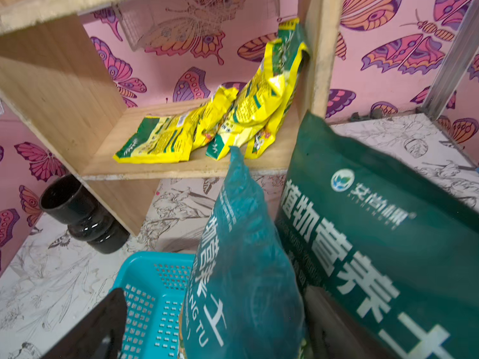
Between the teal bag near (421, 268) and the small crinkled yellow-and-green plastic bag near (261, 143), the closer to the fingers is the teal bag.
